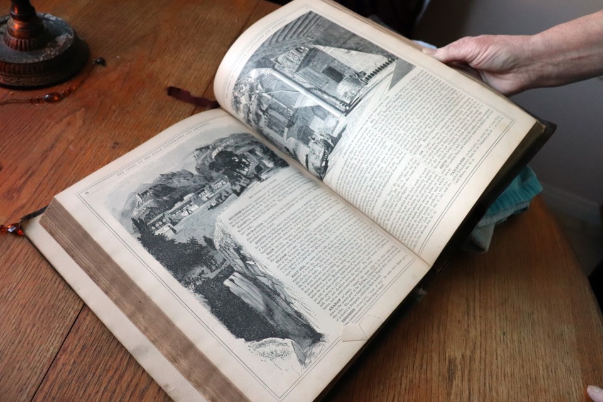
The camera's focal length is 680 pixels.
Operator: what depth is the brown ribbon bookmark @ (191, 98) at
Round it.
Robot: 0.95 metres.
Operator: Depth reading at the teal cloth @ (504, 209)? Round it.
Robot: 0.88 metres.
